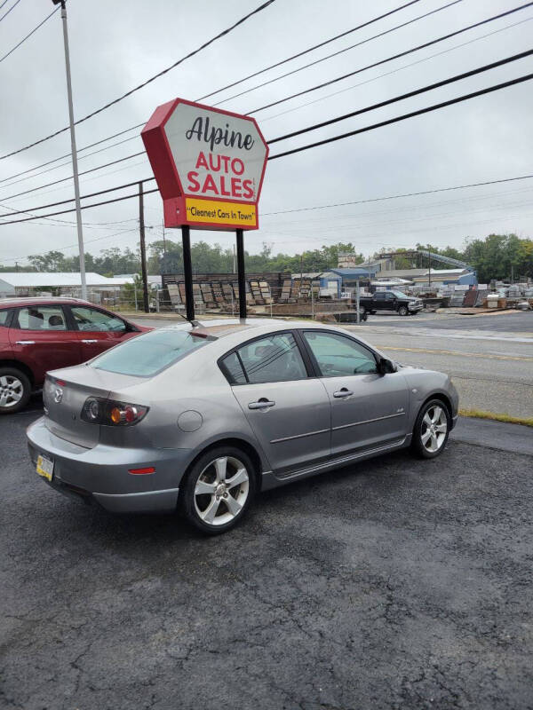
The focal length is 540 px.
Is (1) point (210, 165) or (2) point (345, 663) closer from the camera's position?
(2) point (345, 663)

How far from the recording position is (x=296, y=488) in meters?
4.64

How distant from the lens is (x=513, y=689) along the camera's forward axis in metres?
2.31

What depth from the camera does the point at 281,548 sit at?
3.57 m

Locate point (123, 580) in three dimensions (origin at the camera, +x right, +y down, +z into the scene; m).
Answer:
(-0.85, 1.35, 3.21)

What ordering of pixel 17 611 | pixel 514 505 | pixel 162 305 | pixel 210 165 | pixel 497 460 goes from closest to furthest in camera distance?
pixel 17 611 < pixel 514 505 < pixel 497 460 < pixel 210 165 < pixel 162 305

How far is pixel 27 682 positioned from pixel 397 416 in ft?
11.4

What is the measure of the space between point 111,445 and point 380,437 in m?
2.42

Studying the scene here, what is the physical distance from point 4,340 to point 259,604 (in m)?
5.82

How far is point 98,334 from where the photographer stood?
8.23 meters

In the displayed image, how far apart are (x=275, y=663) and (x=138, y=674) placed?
624mm

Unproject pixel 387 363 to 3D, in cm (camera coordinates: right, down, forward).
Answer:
(109, 8, 484)

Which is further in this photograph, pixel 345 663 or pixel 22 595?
pixel 22 595

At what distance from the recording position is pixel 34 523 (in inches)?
159

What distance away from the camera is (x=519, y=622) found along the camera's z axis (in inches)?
109

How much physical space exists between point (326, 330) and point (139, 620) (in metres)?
2.78

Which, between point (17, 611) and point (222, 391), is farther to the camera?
point (222, 391)

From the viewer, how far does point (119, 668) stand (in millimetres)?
2453

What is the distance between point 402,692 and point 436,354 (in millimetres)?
13010

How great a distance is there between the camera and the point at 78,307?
27.0ft

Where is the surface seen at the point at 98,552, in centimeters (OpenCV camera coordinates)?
(-112, 131, 356)

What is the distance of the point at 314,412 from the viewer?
4207mm

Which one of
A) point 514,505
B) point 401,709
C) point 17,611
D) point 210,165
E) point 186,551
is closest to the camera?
point 401,709
